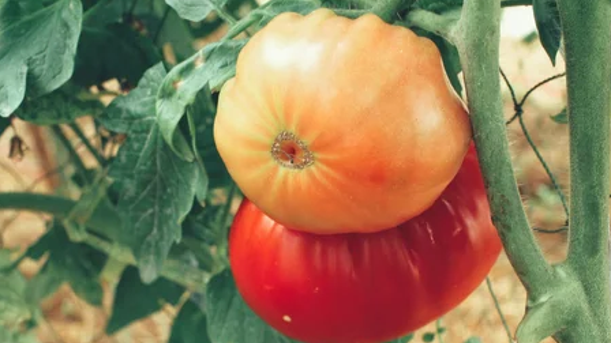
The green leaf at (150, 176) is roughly 3.7 cm across.
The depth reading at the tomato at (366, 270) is 52.4 cm.
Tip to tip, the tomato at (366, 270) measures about 10.6 cm.
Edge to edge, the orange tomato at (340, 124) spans 8.6 cm.
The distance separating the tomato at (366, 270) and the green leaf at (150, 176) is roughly 10.3 cm.
